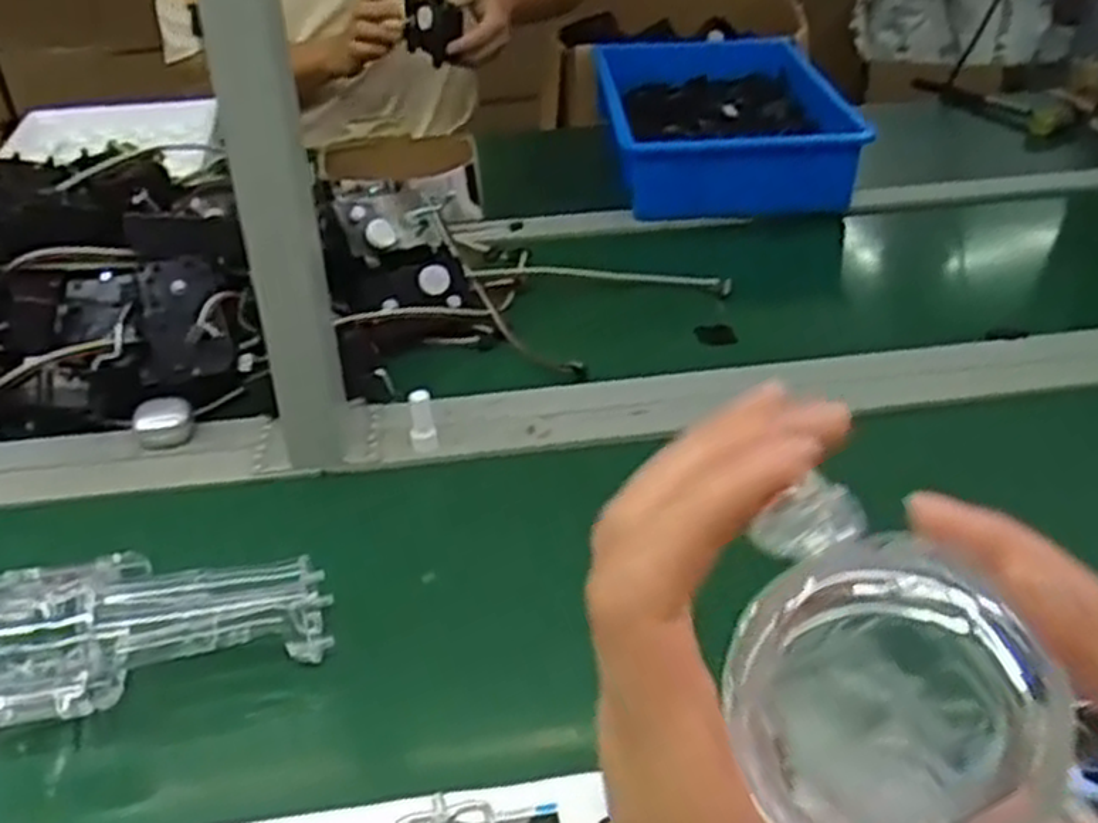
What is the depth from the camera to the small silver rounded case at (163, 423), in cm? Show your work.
Edge pixels: (131, 423), (194, 423)
True span across the line of sight ≈ 5.0 cm
Span in pixels = 194 − 131 = 63 px
Focal length ≈ 1030 px
Distance = focal length × true span ÷ span in pixels = 1030 × 5.0 ÷ 63 = 81.7 cm
